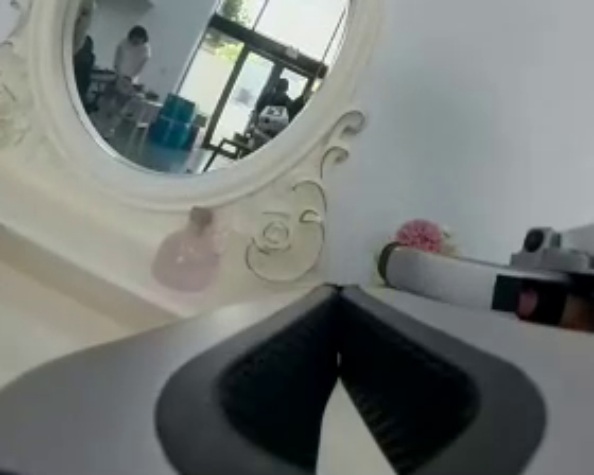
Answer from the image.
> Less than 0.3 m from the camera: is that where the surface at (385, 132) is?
no
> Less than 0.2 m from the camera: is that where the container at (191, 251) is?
no
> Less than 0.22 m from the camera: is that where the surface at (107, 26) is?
no
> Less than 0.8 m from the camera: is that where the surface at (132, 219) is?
yes
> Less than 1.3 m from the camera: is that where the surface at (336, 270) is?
yes
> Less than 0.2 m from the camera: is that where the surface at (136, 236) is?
no
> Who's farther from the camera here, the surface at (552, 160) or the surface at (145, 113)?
the surface at (552, 160)
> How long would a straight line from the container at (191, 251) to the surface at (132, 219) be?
0.123 m
